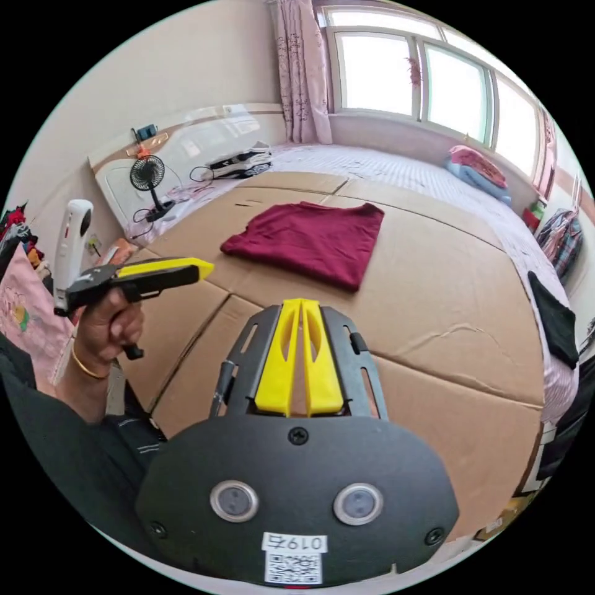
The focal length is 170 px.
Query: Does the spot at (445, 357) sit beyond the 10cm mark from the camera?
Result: Yep
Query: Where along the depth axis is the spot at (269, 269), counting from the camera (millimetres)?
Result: 344mm
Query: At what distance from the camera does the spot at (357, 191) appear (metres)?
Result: 0.595m
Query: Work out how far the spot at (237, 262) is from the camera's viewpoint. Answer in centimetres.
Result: 37.2cm
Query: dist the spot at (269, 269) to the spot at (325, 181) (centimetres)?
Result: 61.6cm
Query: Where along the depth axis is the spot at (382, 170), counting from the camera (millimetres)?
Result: 892mm
